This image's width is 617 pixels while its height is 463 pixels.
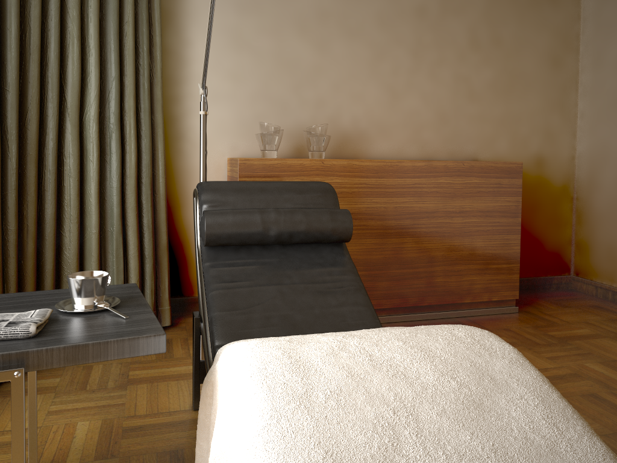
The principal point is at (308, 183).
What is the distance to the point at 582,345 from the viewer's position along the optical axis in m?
2.61

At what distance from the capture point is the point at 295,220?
1957 mm

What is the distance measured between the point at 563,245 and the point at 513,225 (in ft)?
2.96

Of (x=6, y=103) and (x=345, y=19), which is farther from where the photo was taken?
(x=345, y=19)

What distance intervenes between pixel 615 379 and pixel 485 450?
5.62 feet

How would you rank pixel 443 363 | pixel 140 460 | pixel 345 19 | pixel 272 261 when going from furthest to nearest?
pixel 345 19
pixel 272 261
pixel 140 460
pixel 443 363

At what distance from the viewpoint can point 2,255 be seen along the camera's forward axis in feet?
6.88

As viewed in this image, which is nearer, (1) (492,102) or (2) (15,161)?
(2) (15,161)

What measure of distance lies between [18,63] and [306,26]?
5.35ft

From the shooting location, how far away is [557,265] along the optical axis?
12.3 feet

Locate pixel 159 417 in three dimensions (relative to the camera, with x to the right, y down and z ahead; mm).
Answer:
(-510, 803, 1828)

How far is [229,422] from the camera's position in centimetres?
95

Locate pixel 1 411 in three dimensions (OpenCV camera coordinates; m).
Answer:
(-1.07, 0.79, 1.86)

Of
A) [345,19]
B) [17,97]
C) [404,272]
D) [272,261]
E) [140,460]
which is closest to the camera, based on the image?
[140,460]

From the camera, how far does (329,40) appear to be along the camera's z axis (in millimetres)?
3215

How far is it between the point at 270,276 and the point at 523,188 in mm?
2414

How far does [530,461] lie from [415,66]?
2.82 m

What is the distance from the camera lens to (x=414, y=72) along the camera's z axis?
3382mm

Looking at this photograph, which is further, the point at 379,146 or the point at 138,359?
the point at 379,146

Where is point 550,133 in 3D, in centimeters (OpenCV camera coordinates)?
(168, -35, 369)

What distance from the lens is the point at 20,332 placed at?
1.07 metres

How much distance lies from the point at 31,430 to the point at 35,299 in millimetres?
403

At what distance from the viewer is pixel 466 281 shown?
305cm
